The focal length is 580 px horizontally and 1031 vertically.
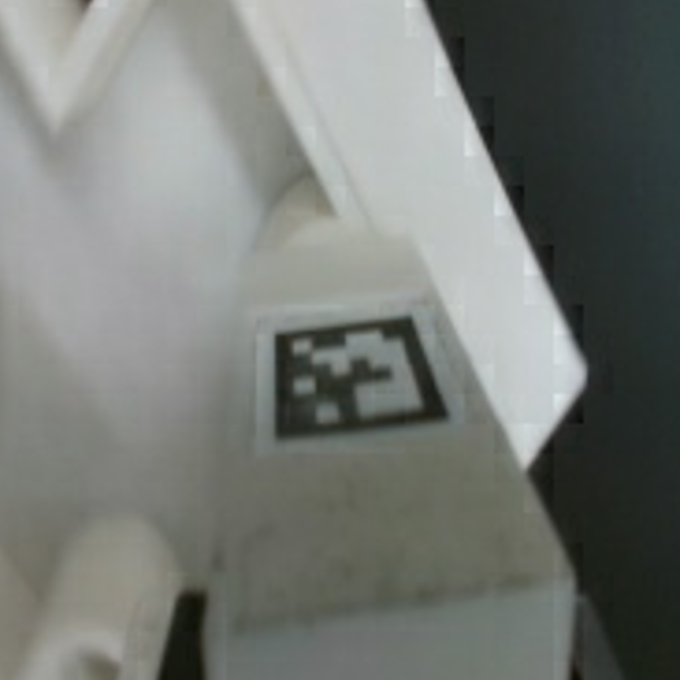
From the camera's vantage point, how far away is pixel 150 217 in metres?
0.132

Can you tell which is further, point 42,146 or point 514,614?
point 42,146

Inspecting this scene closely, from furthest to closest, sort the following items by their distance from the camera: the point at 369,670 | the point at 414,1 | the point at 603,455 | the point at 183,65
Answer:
the point at 603,455 → the point at 183,65 → the point at 414,1 → the point at 369,670

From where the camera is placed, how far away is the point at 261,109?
0.129 meters

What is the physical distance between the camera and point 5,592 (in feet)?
0.456

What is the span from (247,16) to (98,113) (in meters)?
0.044

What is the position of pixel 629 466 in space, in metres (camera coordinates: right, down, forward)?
(0.075, 0.018, 0.156)

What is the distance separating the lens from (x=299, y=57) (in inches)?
4.09

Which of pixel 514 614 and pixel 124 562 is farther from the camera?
pixel 124 562

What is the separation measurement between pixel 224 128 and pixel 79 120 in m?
0.031

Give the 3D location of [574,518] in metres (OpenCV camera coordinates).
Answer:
(0.062, 0.026, 0.158)

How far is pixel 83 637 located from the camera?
121mm

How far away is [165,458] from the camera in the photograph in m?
0.143

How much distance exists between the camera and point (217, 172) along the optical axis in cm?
13.1

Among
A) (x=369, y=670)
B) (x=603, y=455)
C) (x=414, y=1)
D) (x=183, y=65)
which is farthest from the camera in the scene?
(x=603, y=455)

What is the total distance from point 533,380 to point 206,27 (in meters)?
0.080

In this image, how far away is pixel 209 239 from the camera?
134 millimetres

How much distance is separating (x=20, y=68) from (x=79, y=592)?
0.064 m

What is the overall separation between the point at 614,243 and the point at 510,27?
1.58 inches

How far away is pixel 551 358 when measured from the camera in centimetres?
12.0

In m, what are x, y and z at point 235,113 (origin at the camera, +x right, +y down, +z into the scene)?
(-0.023, -0.028, 0.129)

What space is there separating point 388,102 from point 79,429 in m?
0.087
